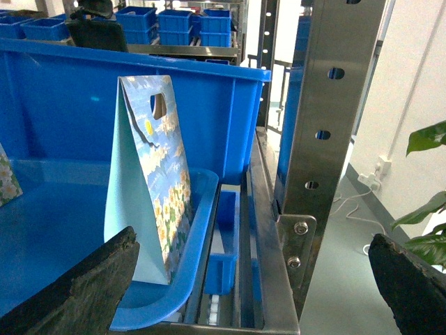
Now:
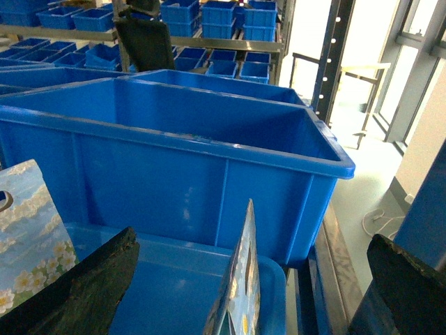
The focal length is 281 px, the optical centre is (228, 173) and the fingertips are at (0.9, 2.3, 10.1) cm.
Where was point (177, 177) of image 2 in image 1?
[112, 93]
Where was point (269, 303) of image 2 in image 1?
[201, 194]
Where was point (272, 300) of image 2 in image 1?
[205, 190]
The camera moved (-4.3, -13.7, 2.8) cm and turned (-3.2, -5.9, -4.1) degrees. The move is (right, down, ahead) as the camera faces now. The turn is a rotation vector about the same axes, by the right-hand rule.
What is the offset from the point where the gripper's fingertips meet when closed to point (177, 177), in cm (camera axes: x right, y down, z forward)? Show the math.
Same point in image 1: (112, 93)
Lens distortion: small
Without the rotation = (112, 93) rotated by (3.2, 5.9, 4.1) degrees = (149, 72)
Shift in y = 72 - 177 = -105 px
Pixels from centre = 72 - 173 = -101 px
Depth = (focal length * move down - pixels from centre * move ahead) / shift = (281 * (-13.7) - (-101) * 2.8) / (-105) = (-3849.7 - (-282.8)) / (-105) = -3566.9 / (-105) = 34.0 cm
Right of the camera = (x - centre x) * depth / focal length = (177 - 228) * 34.0 / 281 = -6.2 cm
Down from the camera = (y - centre y) * depth / focal length = (177 - 173) * 34.0 / 281 = 0.5 cm
From the fingertips = (right, down, depth) - fingertips = (-6.2, 0.5, 34.0) - (0.9, 2.3, 10.1) = (-7.1, -1.8, 23.9) cm
Between the fingers? no
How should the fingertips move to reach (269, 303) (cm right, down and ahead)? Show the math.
Same point in image 1: (201, 194)
Lens distortion: small
Without the rotation = (201, 194) rotated by (3.2, 5.9, 4.1) degrees = (229, 177)
Shift in y = 177 - 303 = -126 px
Pixels from centre = 177 - 173 = 4 px
Depth = (focal length * move down - pixels from centre * move ahead) / shift = (281 * (-13.7) - 4 * 2.8) / (-126) = (-3849.7 - 11.2) / (-126) = -3860.9 / (-126) = 30.6 cm
Right of the camera = (x - centre x) * depth / focal length = (269 - 228) * 30.6 / 281 = 4.5 cm
Down from the camera = (y - centre y) * depth / focal length = (303 - 173) * 30.6 / 281 = 14.2 cm
From the fingertips = (right, down, depth) - fingertips = (4.5, 14.2, 30.6) - (0.9, 2.3, 10.1) = (3.6, 11.9, 20.5) cm
Between the fingers? no
